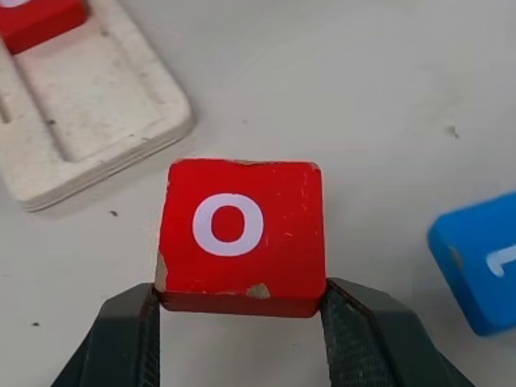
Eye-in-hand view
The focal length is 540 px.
Q: Which object has the greater depth, the blue block at [515, 265] or the top red block at [241, 237]?
A: The blue block
Q: How broad is the top red block at [241, 237]?
A: 30 mm
Q: What's the as-the-crow-flies distance from the top red block at [241, 237] to the blue block at [515, 265]?
A: 78 mm
